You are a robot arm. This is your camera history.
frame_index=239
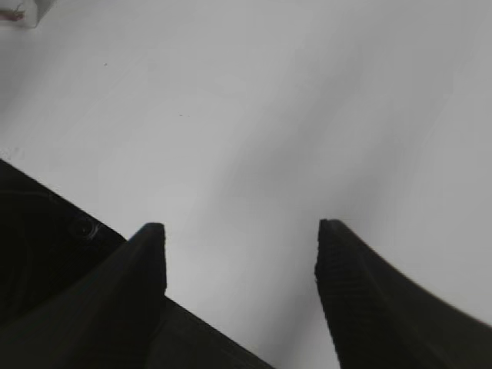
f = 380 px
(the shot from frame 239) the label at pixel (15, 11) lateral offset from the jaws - 22cm left
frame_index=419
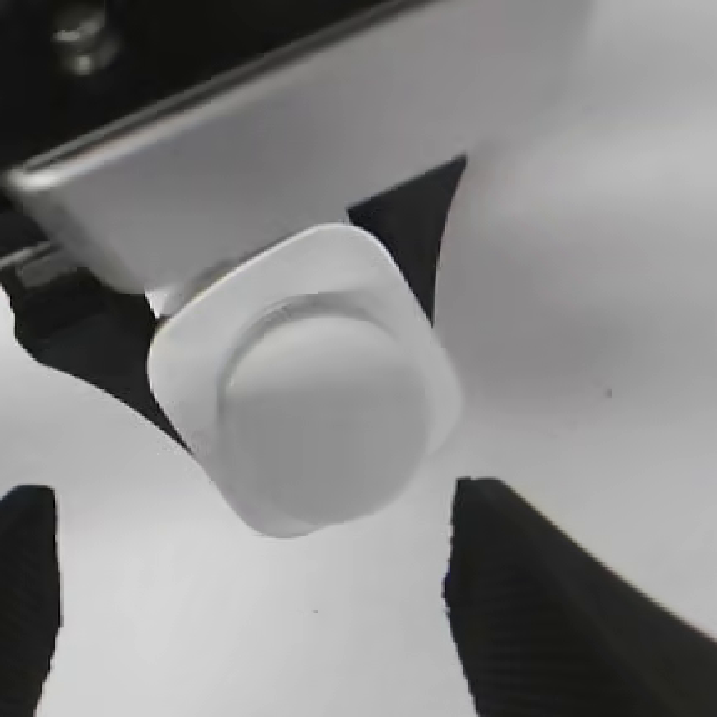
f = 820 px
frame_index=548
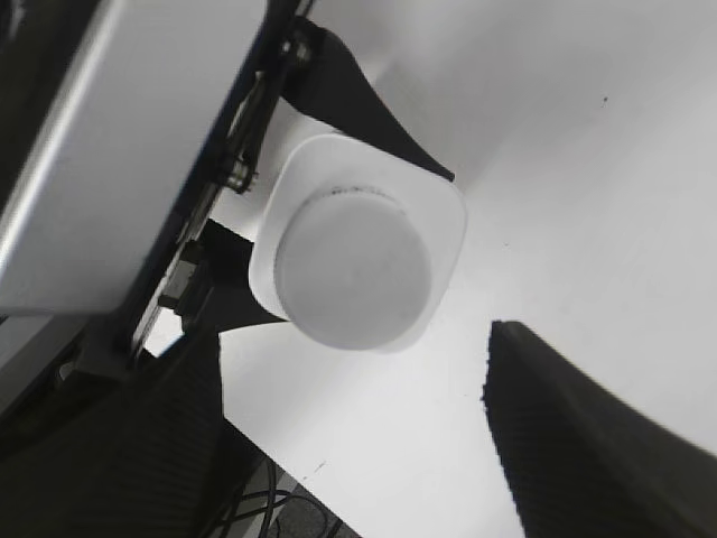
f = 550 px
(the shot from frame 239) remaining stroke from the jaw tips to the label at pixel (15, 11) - 32cm
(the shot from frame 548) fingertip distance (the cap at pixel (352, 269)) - 3cm
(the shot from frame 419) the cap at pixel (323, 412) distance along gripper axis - 4cm
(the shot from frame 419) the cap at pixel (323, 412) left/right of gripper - Right
